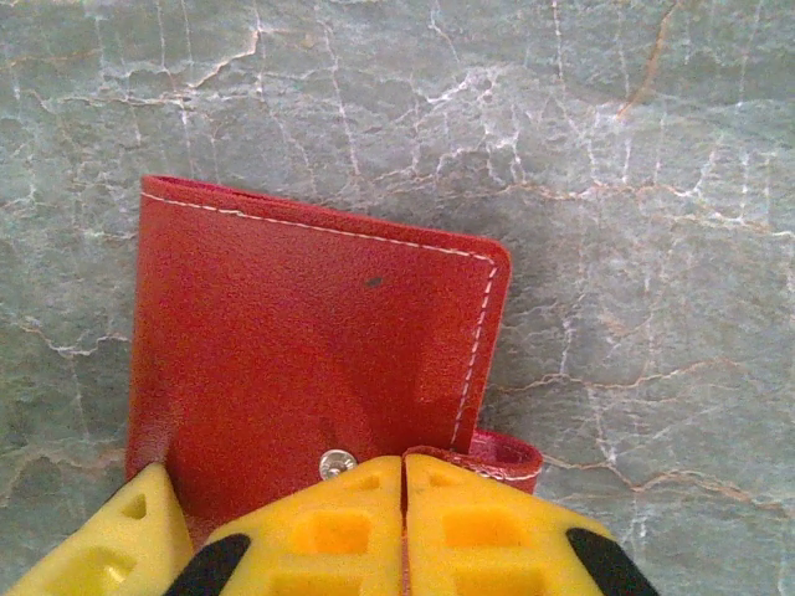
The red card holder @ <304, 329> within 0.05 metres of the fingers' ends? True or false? true
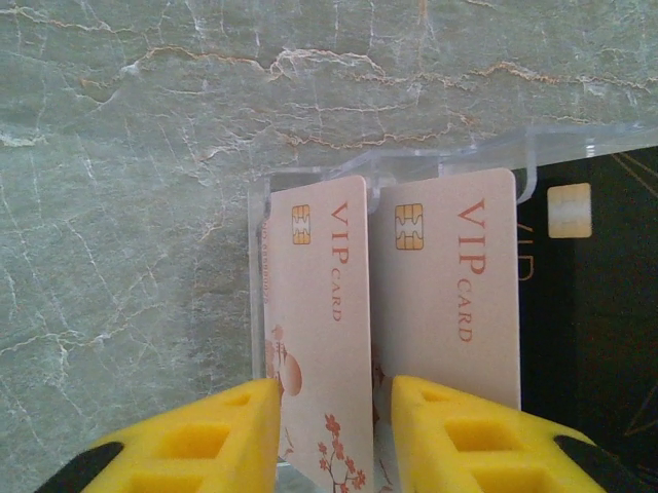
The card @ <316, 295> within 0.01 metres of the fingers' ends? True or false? false
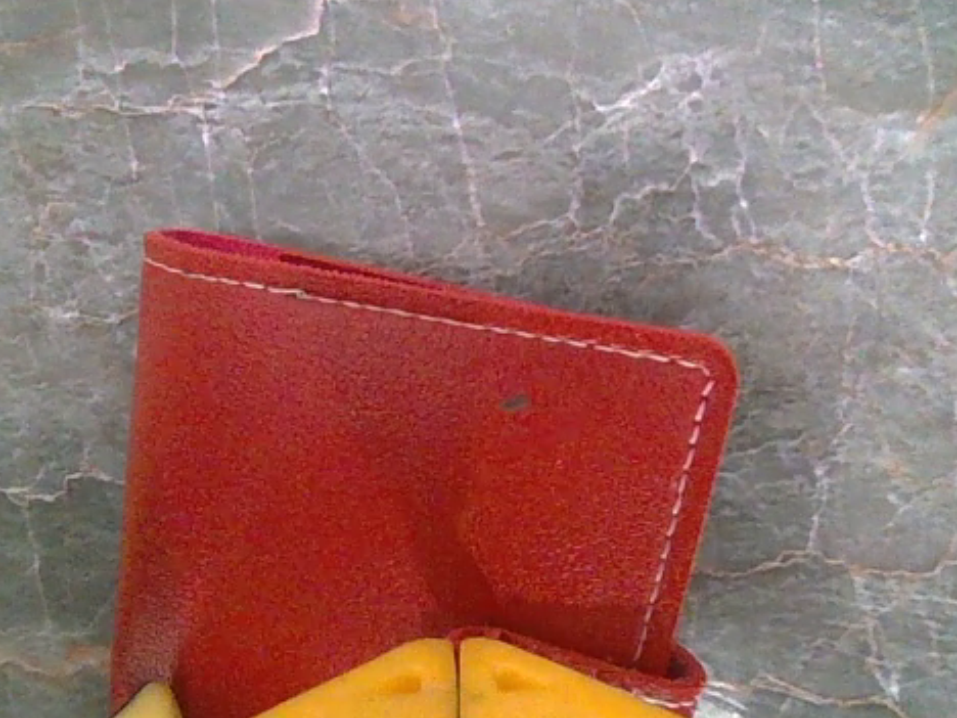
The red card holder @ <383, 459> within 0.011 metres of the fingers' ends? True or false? false
